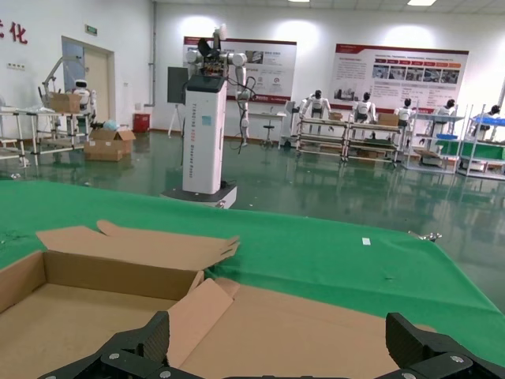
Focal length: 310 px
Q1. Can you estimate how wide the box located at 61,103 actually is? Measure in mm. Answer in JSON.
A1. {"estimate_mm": 285}

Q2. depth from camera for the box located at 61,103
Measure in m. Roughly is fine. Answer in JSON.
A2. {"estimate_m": 4.71}

